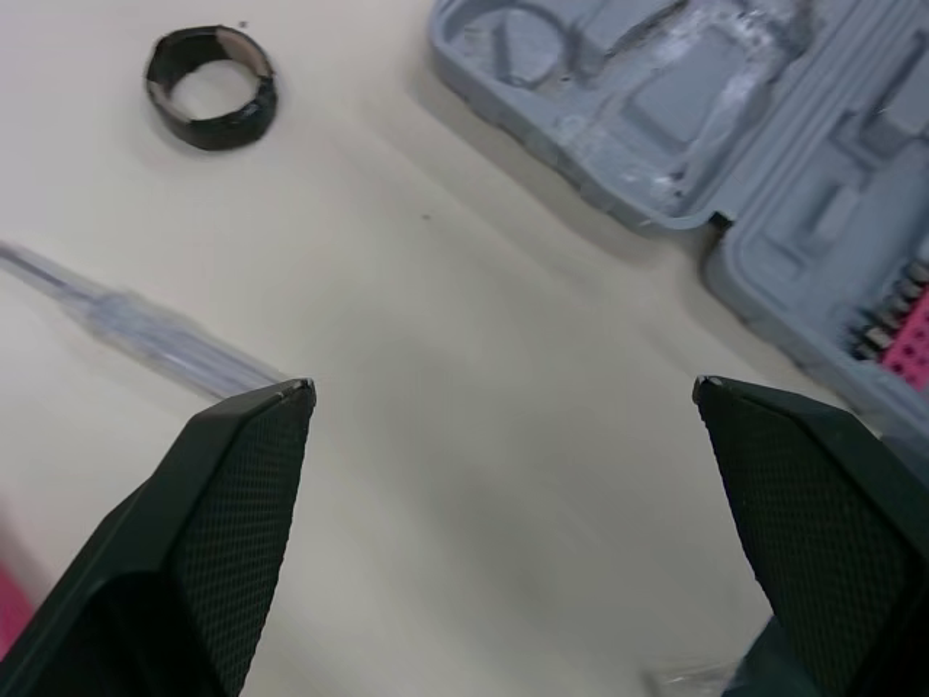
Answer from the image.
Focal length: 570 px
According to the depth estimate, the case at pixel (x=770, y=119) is 20.8 cm from the camera.
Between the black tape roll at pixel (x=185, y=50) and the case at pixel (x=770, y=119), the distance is 21.0 cm.
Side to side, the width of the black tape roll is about 4.0 cm.
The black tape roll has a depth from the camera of 19.6 cm.
